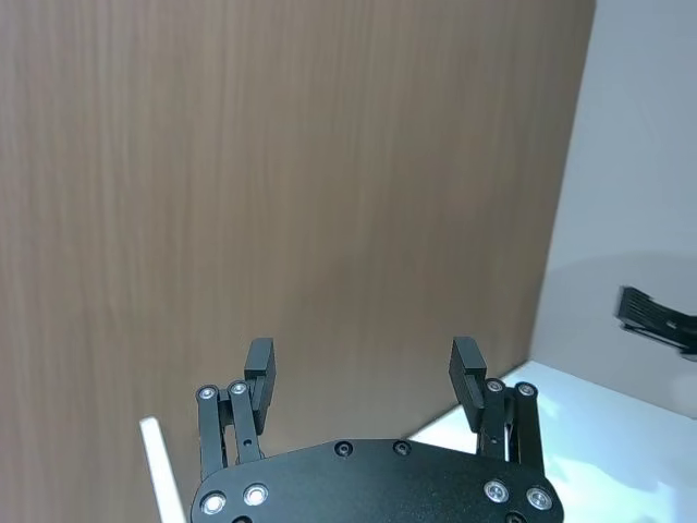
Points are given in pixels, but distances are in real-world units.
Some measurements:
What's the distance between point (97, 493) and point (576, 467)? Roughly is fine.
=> 548 millimetres
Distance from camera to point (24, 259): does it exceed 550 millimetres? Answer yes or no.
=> no
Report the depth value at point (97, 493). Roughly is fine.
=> 282 millimetres
